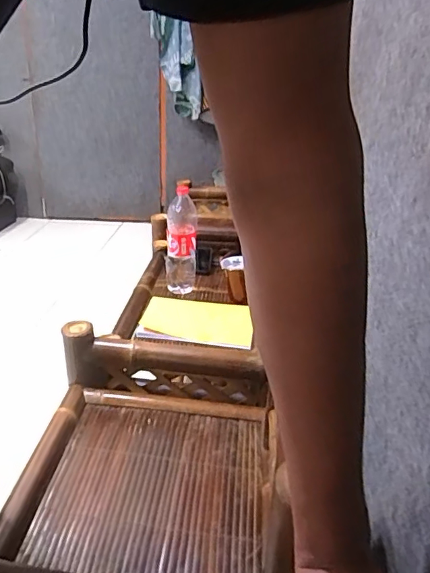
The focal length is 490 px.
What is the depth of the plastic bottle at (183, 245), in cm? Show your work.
Endpoints: (182, 182), (180, 295)
Real size ≈ 33.9 cm
Apparent size = √((182 − 180)² + (295 − 182)²) = 113 px
Distance from the camera = focal length × real size ÷ apparent size = 490 × 33.9 ÷ 113 = 147.0 cm
